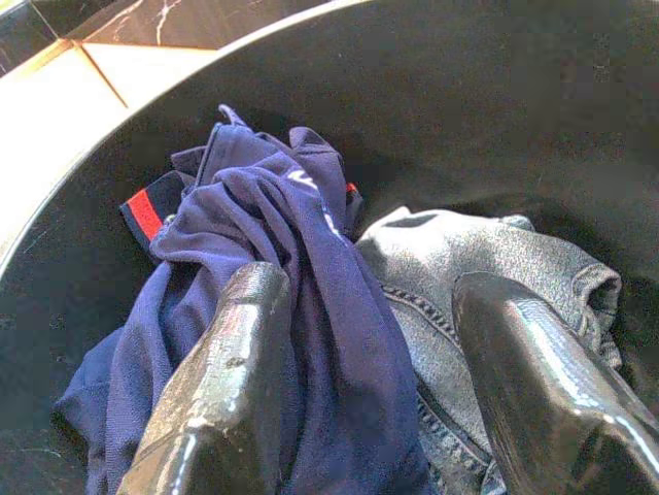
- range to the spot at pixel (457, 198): 0.27 meters
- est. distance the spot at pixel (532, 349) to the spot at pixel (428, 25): 0.19 meters
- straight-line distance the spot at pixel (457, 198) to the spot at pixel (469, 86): 0.07 meters
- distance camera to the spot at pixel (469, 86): 0.22 meters
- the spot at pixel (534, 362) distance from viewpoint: 0.06 meters
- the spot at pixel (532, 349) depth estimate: 0.06 meters
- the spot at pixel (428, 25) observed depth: 0.21 meters
